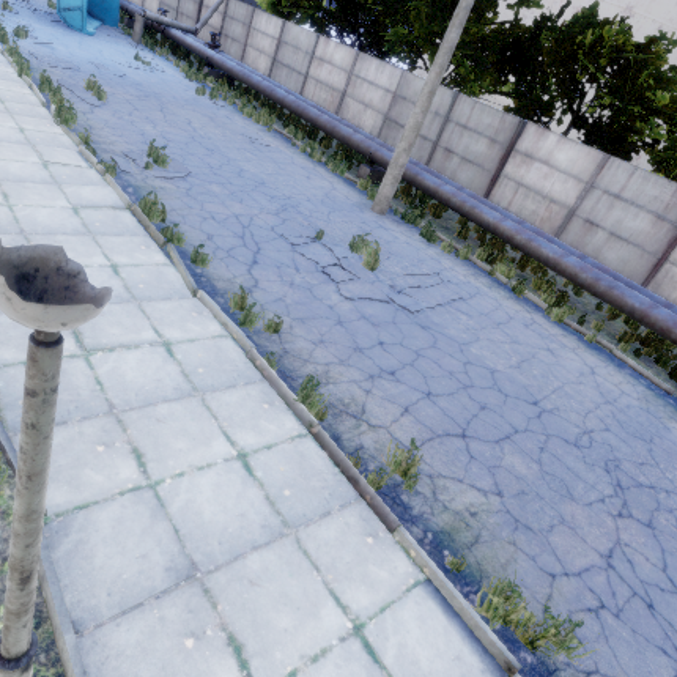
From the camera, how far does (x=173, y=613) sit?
3.99 meters

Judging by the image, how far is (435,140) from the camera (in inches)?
741

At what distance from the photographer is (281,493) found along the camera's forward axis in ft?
17.4

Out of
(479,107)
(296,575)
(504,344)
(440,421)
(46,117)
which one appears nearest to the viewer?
(296,575)

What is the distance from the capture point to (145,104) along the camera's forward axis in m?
16.1

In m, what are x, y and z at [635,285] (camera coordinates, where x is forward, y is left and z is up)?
(13.21, -7.56, 1.40)

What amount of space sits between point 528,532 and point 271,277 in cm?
568

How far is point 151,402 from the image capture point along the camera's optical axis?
5.64 m

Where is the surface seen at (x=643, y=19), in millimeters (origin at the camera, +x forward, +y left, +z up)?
(71569, -43508, 45861)

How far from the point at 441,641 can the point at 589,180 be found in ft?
48.1

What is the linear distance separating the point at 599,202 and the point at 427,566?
13865 mm

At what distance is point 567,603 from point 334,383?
3632 millimetres

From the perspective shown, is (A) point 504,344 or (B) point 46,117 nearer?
(A) point 504,344

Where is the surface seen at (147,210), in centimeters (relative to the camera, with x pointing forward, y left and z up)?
(916, 361, 243)

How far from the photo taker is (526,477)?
278 inches

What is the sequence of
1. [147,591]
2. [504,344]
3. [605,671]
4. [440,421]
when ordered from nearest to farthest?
[147,591] < [605,671] < [440,421] < [504,344]

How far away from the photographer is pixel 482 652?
184 inches

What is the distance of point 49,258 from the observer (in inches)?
57.0

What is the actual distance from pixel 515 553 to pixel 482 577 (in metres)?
0.66

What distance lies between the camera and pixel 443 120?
1847 centimetres

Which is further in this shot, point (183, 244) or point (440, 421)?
point (183, 244)

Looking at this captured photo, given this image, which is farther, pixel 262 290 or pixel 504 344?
pixel 504 344

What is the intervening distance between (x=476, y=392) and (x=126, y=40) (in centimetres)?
2806
